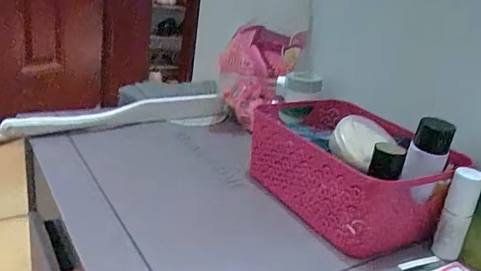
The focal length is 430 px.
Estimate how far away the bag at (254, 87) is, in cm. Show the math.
Opposite edges: (305, 31), (245, 128)
Physical size ≈ 20.1 cm
Size in the image = √((305 - 245)² + (128 - 31)²) = 114 px
Distance = focal length × physical size / size in the image = 430 × 20.1 / 114 = 75.8 cm
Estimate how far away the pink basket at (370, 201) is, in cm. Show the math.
Opposite edges: (252, 133), (438, 218)
Physical size ≈ 24.8 cm
Size in the image = √((438 - 252)² + (218 - 133)²) = 205 px
Distance = focal length × physical size / size in the image = 430 × 24.8 / 205 = 52.0 cm
